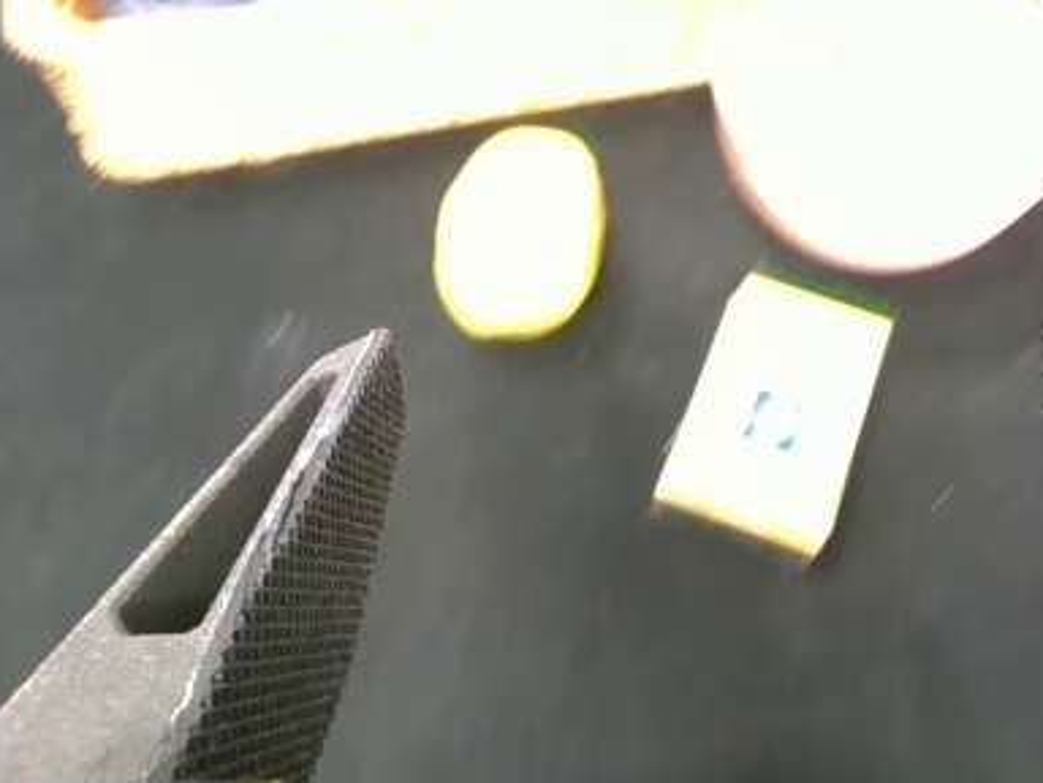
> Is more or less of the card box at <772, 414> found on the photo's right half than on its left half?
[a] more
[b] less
[a]
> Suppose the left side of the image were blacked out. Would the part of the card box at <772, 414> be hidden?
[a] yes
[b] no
[b]
